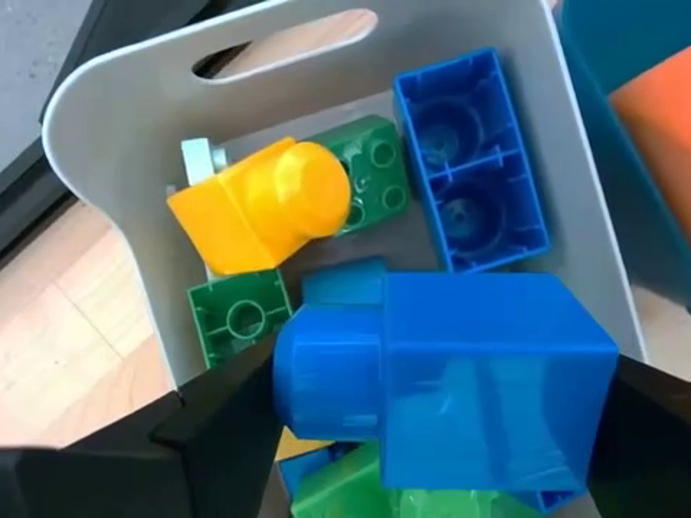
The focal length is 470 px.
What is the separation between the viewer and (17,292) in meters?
0.214

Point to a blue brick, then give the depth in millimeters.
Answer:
[459, 377], 76 millimeters

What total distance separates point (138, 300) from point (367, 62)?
0.140 metres

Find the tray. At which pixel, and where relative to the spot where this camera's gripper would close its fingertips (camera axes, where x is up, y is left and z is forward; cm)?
(92, 115), offset (6.0, 8.6, 2.4)

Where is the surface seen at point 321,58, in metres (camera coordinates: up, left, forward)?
(0.065, 0.007, 0.151)

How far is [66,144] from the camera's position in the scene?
12.9cm

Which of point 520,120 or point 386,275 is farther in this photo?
point 520,120

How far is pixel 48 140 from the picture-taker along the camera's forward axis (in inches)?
4.92

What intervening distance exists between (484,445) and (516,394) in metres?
0.011

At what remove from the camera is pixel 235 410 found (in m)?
0.075

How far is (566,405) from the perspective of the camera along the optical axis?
0.246 ft

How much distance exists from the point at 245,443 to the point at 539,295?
6.0 cm

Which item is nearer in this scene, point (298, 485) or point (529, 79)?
point (529, 79)

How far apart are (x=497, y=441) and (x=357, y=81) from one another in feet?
0.448

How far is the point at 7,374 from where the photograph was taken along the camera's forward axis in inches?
8.51

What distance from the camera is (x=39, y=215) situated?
7.94 inches

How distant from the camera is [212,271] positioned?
161 millimetres

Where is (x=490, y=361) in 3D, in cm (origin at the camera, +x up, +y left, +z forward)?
(-1.7, -2.4, 7.4)

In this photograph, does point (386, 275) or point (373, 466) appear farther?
point (373, 466)
